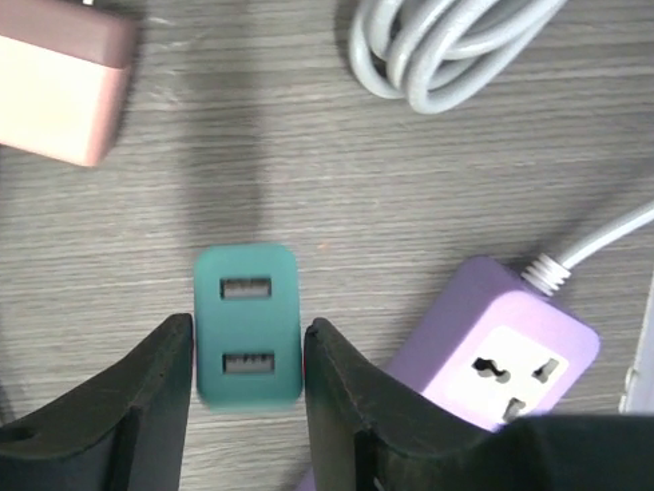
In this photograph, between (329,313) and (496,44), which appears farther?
(329,313)

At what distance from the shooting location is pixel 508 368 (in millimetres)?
214

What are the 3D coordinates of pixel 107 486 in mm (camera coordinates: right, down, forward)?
(-26, 28, 64)

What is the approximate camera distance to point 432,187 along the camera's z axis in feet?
0.708

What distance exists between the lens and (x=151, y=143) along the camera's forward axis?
0.193 metres

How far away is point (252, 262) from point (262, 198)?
75mm

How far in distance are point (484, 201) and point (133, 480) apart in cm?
17.4

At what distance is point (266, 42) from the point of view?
0.188m

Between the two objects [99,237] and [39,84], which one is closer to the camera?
[39,84]

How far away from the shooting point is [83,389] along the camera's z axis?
90mm

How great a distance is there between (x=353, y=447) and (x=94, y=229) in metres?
0.156

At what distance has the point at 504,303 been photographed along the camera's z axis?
0.670 ft

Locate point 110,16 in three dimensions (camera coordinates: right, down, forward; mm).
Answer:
(-60, -64, 155)

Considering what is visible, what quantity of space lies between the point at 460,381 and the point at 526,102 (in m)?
0.101

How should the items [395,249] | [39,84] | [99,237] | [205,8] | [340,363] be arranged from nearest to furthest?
[340,363]
[39,84]
[205,8]
[99,237]
[395,249]

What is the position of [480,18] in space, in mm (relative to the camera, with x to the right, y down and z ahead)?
(43, -64, 170)

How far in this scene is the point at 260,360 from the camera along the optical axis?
133mm

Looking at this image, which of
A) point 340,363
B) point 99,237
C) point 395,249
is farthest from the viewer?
point 395,249

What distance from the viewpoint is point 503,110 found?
210mm

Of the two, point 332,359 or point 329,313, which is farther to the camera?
point 329,313

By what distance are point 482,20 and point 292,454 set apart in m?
0.184

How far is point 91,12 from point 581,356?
195 millimetres

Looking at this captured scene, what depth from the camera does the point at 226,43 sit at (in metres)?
0.186
